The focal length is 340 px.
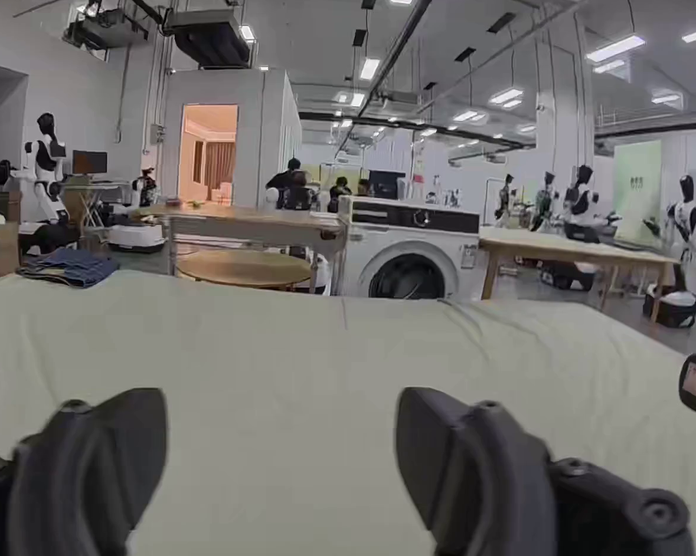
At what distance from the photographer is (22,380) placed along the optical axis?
0.315m

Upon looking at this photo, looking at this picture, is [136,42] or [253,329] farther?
[136,42]

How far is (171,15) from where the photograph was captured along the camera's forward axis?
11.912ft

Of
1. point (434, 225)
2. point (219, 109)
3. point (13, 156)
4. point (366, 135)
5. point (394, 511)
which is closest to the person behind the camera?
point (394, 511)

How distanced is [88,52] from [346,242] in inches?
236.37

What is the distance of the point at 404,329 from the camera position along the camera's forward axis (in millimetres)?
798

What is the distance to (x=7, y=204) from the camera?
8.729 ft

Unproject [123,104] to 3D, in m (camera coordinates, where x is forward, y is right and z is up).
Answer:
(4.490, -3.905, 3.091)

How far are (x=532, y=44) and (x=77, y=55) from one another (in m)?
8.960

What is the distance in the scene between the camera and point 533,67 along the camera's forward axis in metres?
6.047

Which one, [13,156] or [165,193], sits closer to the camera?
[13,156]

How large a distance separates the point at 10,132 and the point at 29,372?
5.037m

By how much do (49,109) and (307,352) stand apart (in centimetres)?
540.8

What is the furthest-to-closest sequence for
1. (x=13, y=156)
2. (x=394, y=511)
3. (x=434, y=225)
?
(x=13, y=156) > (x=434, y=225) > (x=394, y=511)

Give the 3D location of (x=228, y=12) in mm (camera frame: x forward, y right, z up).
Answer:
(3750, -1620, 4018)

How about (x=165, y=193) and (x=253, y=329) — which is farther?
(x=165, y=193)

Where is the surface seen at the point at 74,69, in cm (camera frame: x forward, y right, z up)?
(331.8, -418.1, 327.0)

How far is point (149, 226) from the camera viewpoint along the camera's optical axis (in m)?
3.373

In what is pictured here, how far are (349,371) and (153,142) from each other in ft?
20.588

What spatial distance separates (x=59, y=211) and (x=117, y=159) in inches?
109.82

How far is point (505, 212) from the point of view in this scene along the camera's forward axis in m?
6.288

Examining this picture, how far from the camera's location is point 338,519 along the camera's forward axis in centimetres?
28.7

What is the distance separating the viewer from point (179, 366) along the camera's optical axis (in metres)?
0.495
